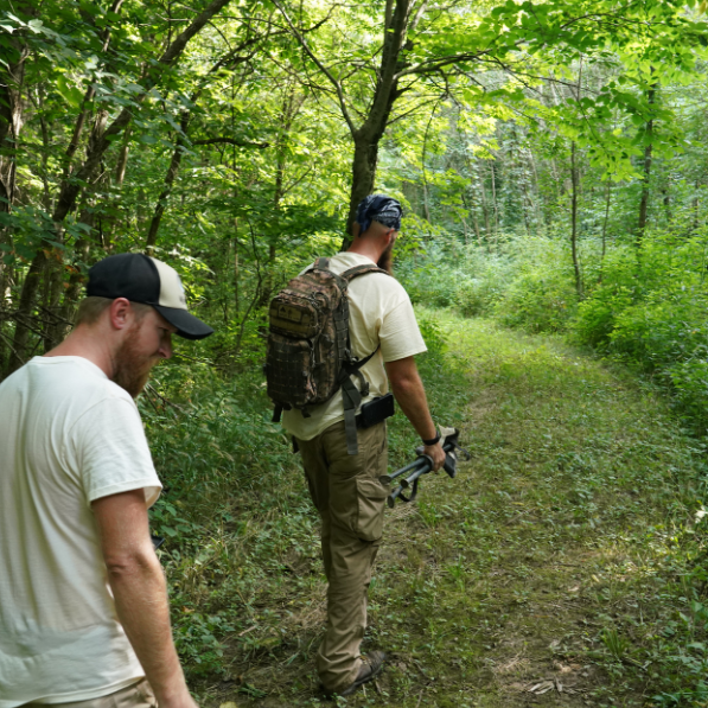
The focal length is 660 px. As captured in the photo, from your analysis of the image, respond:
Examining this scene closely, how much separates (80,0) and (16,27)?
0.52 m

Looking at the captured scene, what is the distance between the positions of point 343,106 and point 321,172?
11.8 ft

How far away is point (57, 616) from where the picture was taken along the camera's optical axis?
65.6 inches

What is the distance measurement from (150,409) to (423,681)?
14.4ft

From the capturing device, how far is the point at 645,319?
10.6 metres

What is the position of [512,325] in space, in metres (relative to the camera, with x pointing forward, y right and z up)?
(17.75, 4.25, 0.77)

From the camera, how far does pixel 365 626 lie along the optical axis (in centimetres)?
375

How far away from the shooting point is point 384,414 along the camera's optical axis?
11.7 ft

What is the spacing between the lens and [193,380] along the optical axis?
857cm

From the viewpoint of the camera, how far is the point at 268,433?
22.3ft

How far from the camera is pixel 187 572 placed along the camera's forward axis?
15.2ft

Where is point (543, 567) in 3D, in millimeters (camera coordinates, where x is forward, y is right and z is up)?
(4738, 1333, -1496)

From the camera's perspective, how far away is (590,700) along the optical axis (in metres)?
3.40

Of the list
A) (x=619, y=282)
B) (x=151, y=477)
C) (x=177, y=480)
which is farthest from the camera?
(x=619, y=282)

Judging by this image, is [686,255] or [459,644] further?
[686,255]

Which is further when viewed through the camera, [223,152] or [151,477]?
[223,152]

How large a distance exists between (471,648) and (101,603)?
2.78 metres

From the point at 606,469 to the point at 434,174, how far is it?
5.83m

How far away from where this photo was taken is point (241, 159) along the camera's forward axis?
9.30 metres

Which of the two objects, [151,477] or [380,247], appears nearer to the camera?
[151,477]

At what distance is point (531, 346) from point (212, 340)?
6638 millimetres

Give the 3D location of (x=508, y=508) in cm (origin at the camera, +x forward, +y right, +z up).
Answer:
(573, 131, -131)

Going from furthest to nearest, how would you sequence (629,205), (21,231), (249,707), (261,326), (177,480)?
(629,205) > (261,326) > (177,480) > (21,231) > (249,707)
